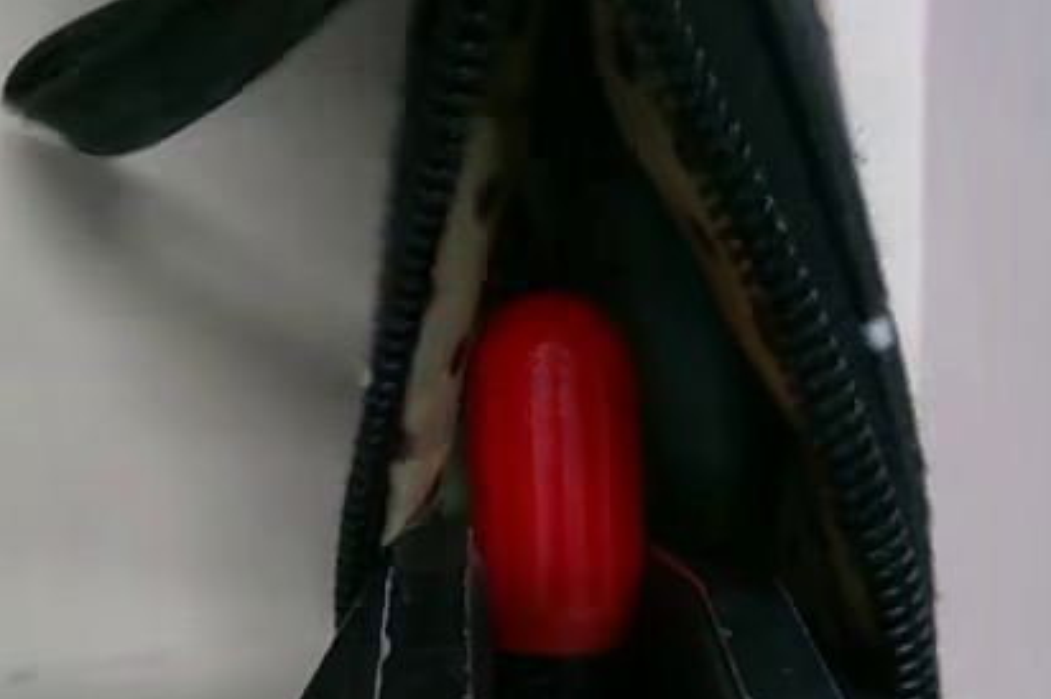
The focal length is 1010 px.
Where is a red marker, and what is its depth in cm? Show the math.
Position in the image: (552, 470)
Edges: (542, 295), (570, 656)
Apparent size = √((570 − 542)² + (656 − 295)²) = 362 px
Actual size ≈ 3.2 cm
Depth = focal length × actual size ÷ apparent size = 1010 × 3.2 ÷ 362 = 8.9 cm
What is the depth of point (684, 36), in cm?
7.4
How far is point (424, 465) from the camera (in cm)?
9.0
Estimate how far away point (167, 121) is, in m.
0.107
